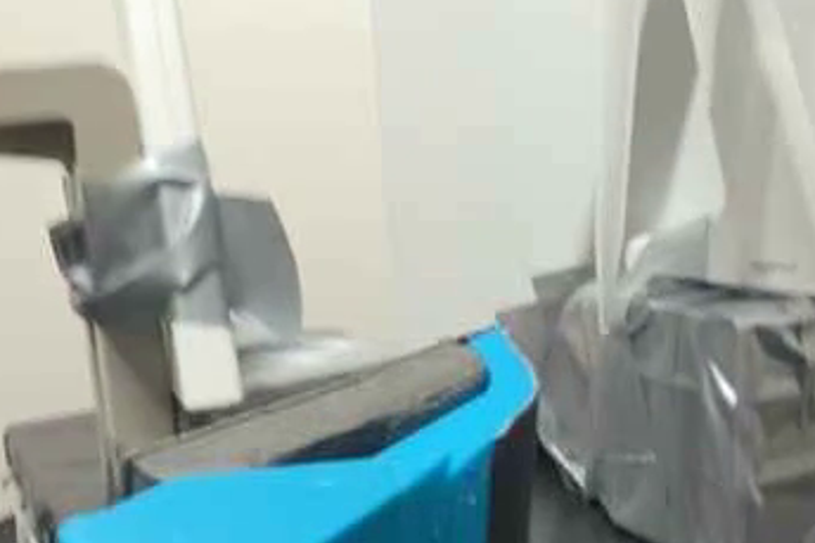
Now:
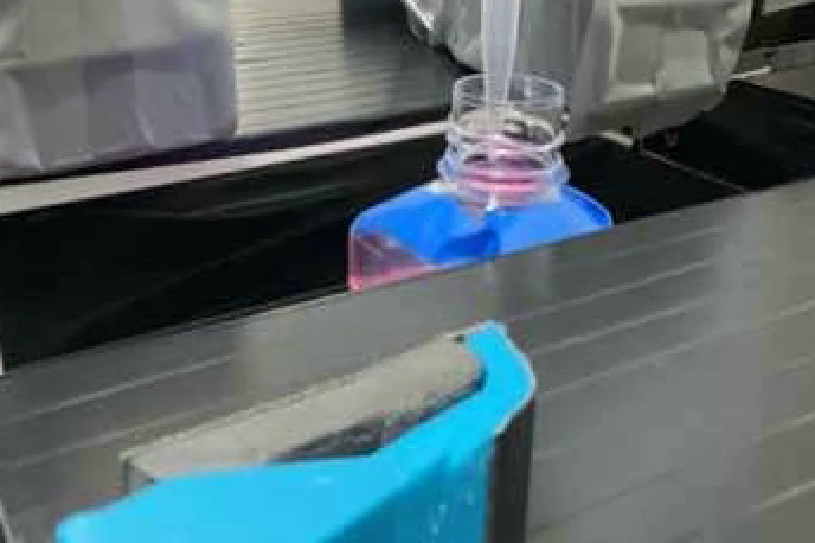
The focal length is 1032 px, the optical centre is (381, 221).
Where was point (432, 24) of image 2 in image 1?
[584, 482]
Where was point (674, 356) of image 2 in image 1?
out of view
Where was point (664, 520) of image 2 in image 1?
out of view
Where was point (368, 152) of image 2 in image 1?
out of view
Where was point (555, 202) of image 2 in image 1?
out of view
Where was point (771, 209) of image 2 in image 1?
out of view
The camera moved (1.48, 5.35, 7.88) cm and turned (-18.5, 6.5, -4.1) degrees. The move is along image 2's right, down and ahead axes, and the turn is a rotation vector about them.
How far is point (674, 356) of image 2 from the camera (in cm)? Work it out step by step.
In image 1: out of view, so can't triangulate
Depth by eye ≈ 23.3 cm
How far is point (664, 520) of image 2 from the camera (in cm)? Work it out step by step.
In image 1: out of view, so can't triangulate
Depth by eye ≈ 18.1 cm
